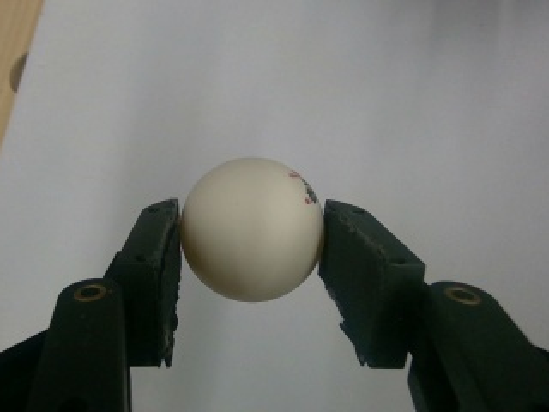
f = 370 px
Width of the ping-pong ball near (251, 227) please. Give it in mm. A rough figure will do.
~33 millimeters
